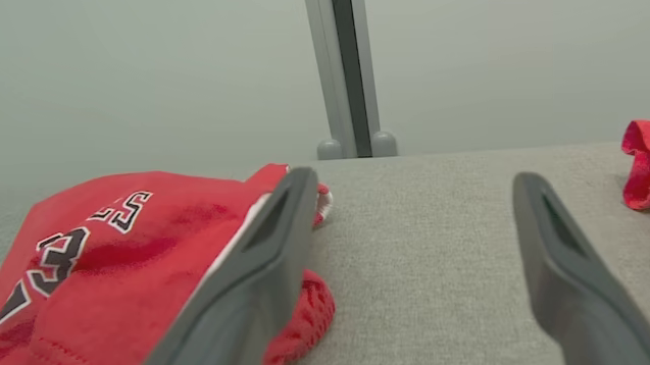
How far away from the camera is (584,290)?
0.237ft

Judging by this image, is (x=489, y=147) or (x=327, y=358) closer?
(x=327, y=358)

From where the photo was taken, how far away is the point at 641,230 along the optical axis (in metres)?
0.28

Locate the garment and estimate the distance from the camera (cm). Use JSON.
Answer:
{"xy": [75, 297], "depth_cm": 18.7}

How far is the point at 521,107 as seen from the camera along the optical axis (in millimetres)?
711

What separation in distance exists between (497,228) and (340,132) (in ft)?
1.62

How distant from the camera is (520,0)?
0.64 m

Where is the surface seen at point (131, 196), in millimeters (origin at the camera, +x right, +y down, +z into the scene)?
(-79, 5, 224)

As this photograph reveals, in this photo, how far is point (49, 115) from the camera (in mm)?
841

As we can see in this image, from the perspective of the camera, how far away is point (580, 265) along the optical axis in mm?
76

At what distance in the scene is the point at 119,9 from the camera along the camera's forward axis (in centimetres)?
74.0

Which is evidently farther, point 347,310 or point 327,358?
point 347,310

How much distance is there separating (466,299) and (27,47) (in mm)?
777

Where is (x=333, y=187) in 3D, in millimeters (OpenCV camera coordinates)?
(7, 3, 400)

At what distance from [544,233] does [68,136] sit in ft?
2.91

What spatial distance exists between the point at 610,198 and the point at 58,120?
806mm

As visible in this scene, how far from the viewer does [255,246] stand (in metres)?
0.09

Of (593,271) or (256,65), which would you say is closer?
(593,271)
